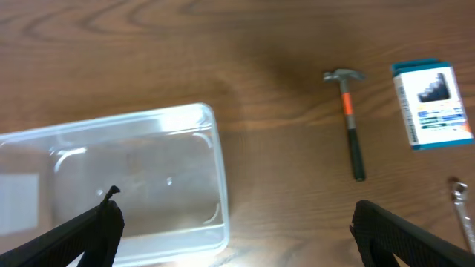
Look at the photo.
Question: If the container at pixel (145, 151) gets towed away from the middle of the image, which side goes last, right or left?
Answer: Right

Question: Which vertical edge of the frame is not the closest one to the container at pixel (145, 151), left or right?
Answer: Right

